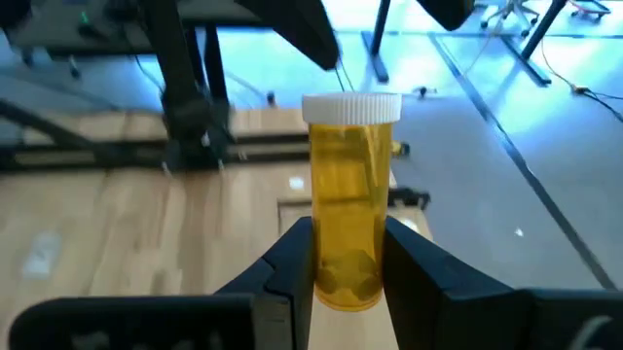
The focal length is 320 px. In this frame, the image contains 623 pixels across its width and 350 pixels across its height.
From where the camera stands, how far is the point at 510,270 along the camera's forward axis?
150.9cm

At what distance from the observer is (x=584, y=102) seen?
2.522 meters

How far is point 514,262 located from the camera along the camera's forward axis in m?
1.538

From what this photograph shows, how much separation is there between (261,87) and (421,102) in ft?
3.873

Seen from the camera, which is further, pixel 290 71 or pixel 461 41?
pixel 461 41

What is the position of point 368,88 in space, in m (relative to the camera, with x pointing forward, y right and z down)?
(2.382, 0.386, -0.653)

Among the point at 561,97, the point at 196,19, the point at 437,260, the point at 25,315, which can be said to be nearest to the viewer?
the point at 25,315

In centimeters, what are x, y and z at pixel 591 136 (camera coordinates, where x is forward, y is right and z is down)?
(224.4, 197.5, -27.8)

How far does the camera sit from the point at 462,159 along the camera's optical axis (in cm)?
198.0

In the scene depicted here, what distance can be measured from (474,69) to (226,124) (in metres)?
2.663

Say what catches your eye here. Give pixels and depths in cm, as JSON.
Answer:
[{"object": "yellow medicine bottle", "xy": [351, 194], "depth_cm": 8.7}]

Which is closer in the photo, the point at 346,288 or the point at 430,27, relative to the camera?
the point at 346,288

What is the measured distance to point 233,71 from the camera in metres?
2.335

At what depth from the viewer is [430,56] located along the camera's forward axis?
9.103ft

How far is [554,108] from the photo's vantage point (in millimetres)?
2436

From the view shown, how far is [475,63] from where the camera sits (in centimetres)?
276.8

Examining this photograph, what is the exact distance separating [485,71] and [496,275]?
6.323 ft

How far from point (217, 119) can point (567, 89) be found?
308.2 centimetres
